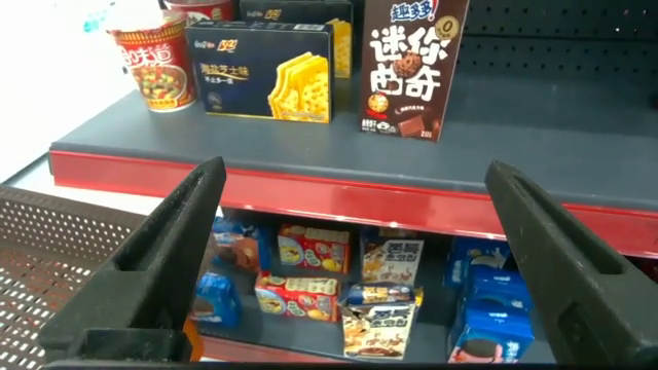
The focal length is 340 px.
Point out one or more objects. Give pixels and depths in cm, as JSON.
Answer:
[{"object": "shelf", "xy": [514, 134], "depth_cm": 38.4}]

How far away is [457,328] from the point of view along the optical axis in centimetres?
53.3

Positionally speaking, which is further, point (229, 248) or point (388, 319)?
point (229, 248)

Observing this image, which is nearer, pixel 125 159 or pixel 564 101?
pixel 125 159

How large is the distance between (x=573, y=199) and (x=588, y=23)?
0.304m

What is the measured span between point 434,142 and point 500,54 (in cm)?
23.8

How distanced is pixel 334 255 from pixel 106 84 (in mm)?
1946

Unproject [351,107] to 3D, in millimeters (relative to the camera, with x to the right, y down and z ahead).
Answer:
(28, -98, 420)

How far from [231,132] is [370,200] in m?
0.174

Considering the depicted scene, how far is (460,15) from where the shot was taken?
0.937ft

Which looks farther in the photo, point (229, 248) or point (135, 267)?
point (229, 248)

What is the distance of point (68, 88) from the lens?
1718 millimetres

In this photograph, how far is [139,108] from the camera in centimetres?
42.1

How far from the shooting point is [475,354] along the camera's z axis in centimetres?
52.0

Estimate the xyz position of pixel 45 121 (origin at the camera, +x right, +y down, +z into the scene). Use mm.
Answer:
(-1334, -308, 1612)

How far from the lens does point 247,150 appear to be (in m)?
0.349

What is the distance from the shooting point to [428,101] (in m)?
0.337

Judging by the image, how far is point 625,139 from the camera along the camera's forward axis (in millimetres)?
381
